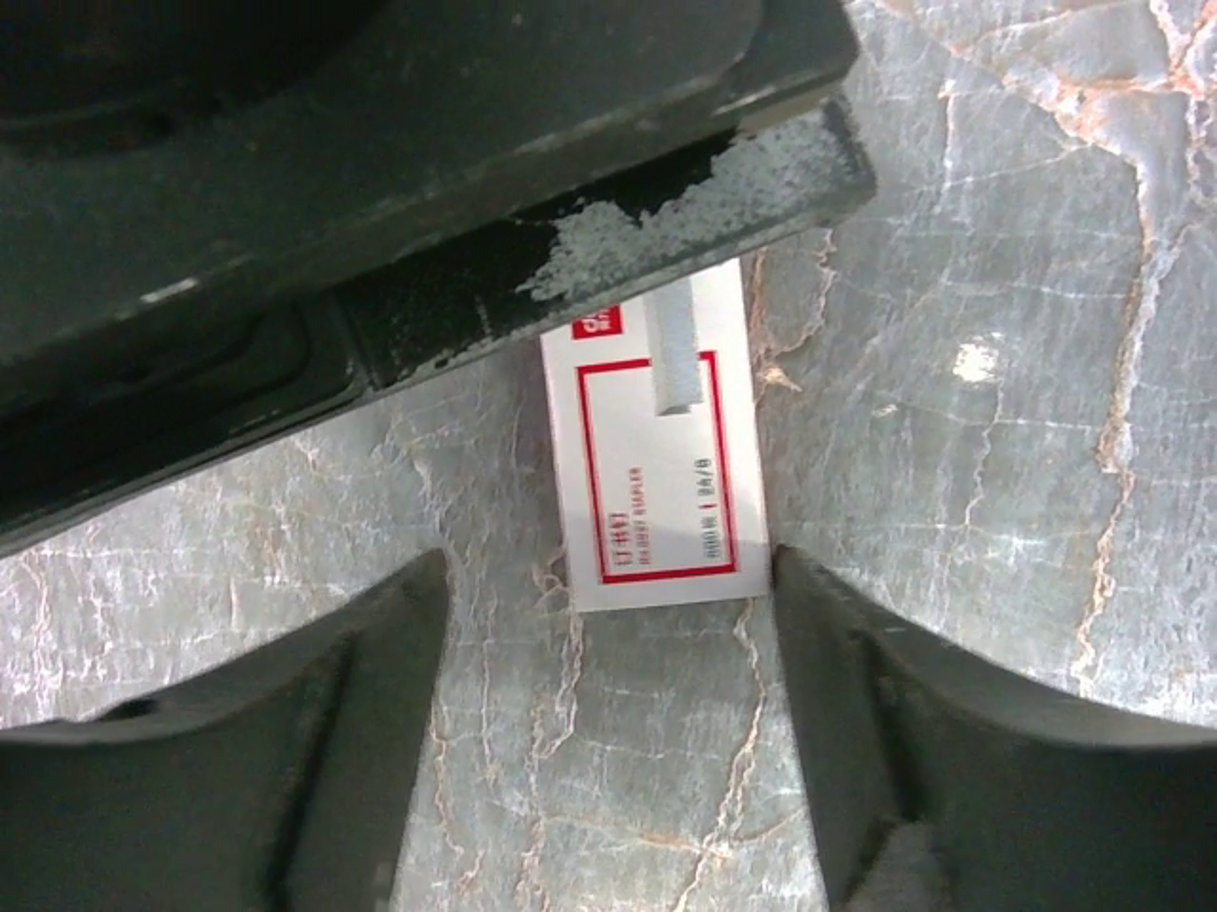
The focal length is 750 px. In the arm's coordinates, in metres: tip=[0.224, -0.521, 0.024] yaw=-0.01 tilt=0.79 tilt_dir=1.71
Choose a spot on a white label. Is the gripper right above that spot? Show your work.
White label: at (660, 493)
Where the gripper would land: (608, 555)
Error right in the image ≈ 0.011 m
Error up in the image ≈ 0.012 m
Image right, in the arm's axes = (cos(yaw), sin(yaw)) = (cos(-0.01), sin(-0.01)) = (1.000, -0.010)
Image up, in the arm's axes = (-sin(yaw), cos(yaw)) = (0.010, 1.000)
Move = error right · image right + error up · image up = 0.011 · (1.000, -0.010) + 0.012 · (0.010, 1.000) = (0.011, 0.012) m
Target = tip + move = (0.224, -0.521) + (0.011, 0.012) = (0.235, -0.509) m
Distance to move = √(0.011² + 0.012²) = 0.016 m
Lined up (within 0.02 m)? 0.016 < 0.02, so yes
